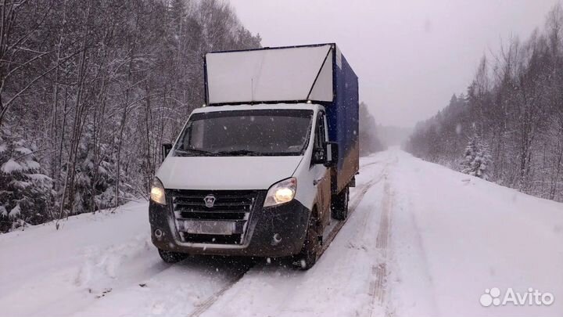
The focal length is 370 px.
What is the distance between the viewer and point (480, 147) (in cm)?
3731

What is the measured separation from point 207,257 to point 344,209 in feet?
13.2

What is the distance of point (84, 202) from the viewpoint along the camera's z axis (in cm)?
1419

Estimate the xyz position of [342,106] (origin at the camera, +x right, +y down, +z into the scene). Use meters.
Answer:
(1.24, -1.08, 7.61)

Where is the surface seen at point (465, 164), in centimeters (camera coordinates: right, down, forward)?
(1943, 66, 3912)

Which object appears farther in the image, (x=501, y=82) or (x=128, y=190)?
(x=501, y=82)

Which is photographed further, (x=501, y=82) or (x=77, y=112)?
(x=501, y=82)

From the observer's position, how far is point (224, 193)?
449 centimetres

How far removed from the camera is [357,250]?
238 inches

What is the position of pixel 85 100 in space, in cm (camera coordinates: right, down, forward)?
(-504, -149, 954)

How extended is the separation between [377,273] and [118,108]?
13.2 m

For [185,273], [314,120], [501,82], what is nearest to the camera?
[185,273]

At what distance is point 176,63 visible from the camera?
17.2m

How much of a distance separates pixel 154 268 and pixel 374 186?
1170 centimetres

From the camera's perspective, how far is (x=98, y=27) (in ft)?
30.1

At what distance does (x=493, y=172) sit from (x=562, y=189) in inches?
475

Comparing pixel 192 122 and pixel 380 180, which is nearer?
pixel 192 122

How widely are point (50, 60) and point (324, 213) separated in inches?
327

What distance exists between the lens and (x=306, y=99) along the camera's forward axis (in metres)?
6.41

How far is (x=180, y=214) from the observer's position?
4629 mm

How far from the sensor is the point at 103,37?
30.6ft

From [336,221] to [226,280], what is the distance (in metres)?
4.30

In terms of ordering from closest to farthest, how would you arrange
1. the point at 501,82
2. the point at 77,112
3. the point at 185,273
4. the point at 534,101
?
1. the point at 185,273
2. the point at 77,112
3. the point at 534,101
4. the point at 501,82
